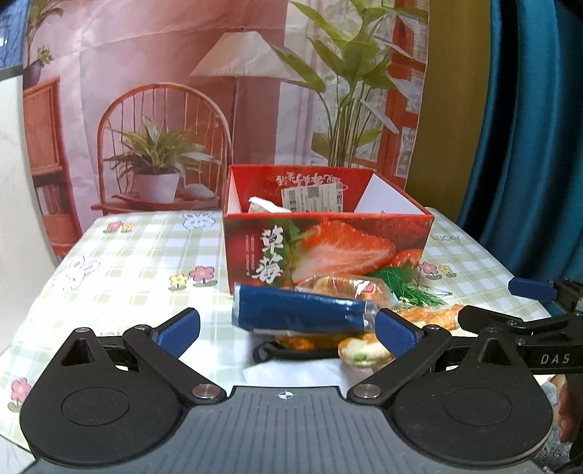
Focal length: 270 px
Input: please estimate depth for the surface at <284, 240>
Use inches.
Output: Somewhere near 14.1 in.
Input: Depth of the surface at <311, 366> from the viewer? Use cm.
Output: The depth is 23.2 cm.
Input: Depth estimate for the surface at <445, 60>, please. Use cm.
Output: 56.3 cm, roughly.
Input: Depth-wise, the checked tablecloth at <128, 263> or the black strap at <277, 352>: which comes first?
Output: Going with the black strap.
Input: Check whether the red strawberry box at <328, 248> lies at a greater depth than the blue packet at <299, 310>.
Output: yes
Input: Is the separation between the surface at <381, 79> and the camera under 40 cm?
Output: no
